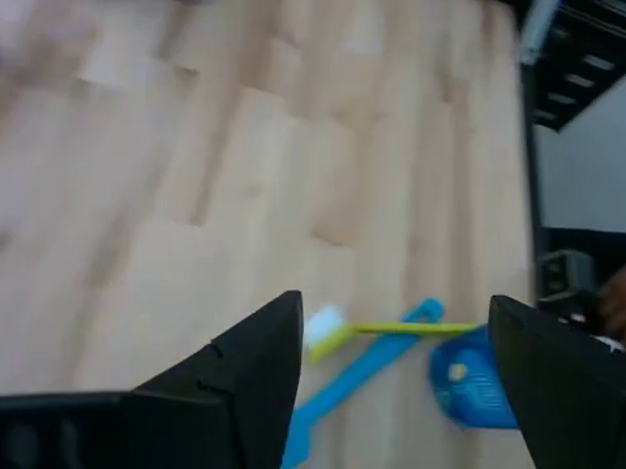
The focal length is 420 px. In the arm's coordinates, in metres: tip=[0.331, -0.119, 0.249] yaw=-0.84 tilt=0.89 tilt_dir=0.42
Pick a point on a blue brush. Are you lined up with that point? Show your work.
Blue brush: pixel (393, 344)
Where the gripper would land if lowered straight down: (259, 408)
Offset right in the picture ≈ 0.109 m
Offset up in the picture ≈ 0.056 m
Picture right, in the arm's axes = (cos(yaw), sin(yaw)) = (cos(-0.84), sin(-0.84)) = (0.667, -0.745)
Picture up, in the arm's axes = (-sin(yaw), cos(yaw)) = (0.745, 0.667)
Move = offset right * picture right + offset up * picture up = 0.109 * (0.667, -0.745) + 0.056 * (0.745, 0.667) = (0.114, -0.044) m
New position = tip + move = (0.331, -0.119) + (0.114, -0.044) = (0.445, -0.163) m
Distance to move = sqrt(0.114^2 + (-0.044)^2) = 0.122 m
Lined up (within 0.02 m)? 0.122 >= 0.02, so no
